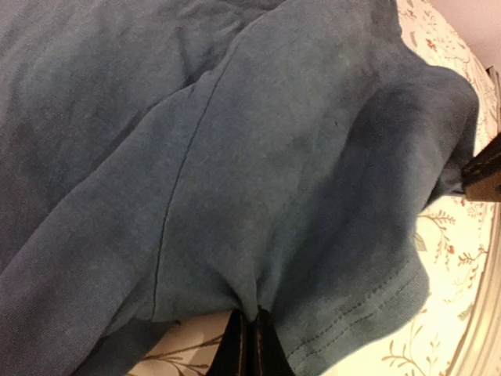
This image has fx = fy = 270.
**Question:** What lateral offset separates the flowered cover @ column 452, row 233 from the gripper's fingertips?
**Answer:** Right by 14.3 cm

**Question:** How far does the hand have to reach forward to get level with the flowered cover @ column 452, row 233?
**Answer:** 5.7 cm

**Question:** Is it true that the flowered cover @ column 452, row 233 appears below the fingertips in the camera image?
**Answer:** No

